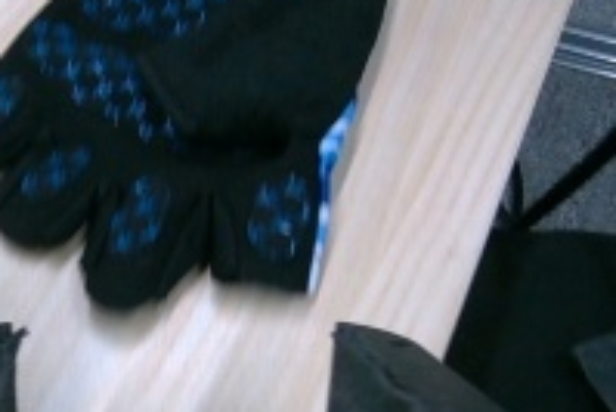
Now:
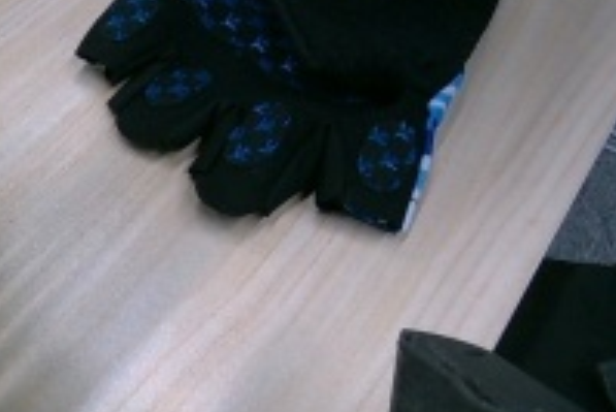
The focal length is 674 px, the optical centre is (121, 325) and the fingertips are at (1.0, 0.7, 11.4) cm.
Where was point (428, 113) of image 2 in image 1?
[320, 157]
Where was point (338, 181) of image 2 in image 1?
[231, 254]
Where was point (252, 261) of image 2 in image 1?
[155, 356]
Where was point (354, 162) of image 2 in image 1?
[244, 231]
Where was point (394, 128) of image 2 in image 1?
[284, 183]
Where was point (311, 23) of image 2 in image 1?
[183, 81]
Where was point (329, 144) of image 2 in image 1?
[215, 215]
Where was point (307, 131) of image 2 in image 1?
[191, 204]
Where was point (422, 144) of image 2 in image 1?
[317, 193]
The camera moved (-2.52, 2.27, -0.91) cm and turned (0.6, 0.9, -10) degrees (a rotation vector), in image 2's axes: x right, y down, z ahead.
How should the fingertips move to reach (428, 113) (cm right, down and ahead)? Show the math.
Match in image 1: (320, 157)
Lens distortion: small
Corrected for the turn = (320, 157) rotated by (-0.6, -0.9, 10) degrees = (333, 201)
Disparity in x = 333 - 428 = -95 px
Pixels from centre = 333 - 121 = 212 px
Depth = (focal length × move right - pixels from centre × move ahead) / disparity = (674 × (-2.52) - 212 × (-0.91)) / (-95) = (-1698.48 - (-192.92)) / (-95) = -1505.56 / (-95) = 15.8 cm
Right of the camera = (x - centre x) × depth / focal length = (428 - 121) × 15.8 / 674 = 7.2 cm
Down from the camera = (y - centre y) × depth / focal length = (113 - 325) × 15.8 / 674 = -5.0 cm
Offset = (right, down, depth) - fingertips = (7.2, -5.0, 15.8) - (1.0, 0.7, 11.4) = (6.2, -5.7, 4.4) cm
Would the fingertips close on that exact spot? no
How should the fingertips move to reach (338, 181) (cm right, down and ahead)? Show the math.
Match in image 1: (231, 254)
Lens distortion: small
Corrected for the turn = (231, 254) rotated by (-0.6, -0.9, 10) degrees = (230, 280)
Disparity in x = 230 - 338 = -108 px
Pixels from centre = 230 - 121 = 109 px
Depth = (focal length × move right - pixels from centre × move ahead) / disparity = (674 × (-2.52) - 109 × (-0.91)) / (-108) = (-1698.48 - (-99.19)) / (-108) = -1599.29 / (-108) = 14.8 cm
Right of the camera = (x - centre x) × depth / focal length = (338 - 121) × 14.8 / 674 = 4.8 cm
Down from the camera = (y - centre y) × depth / focal length = (181 - 325) × 14.8 / 674 = -3.2 cm
Offset = (right, down, depth) - fingertips = (4.8, -3.2, 14.8) - (1.0, 0.7, 11.4) = (3.8, -3.9, 3.4) cm
Would the fingertips close on that exact spot? no
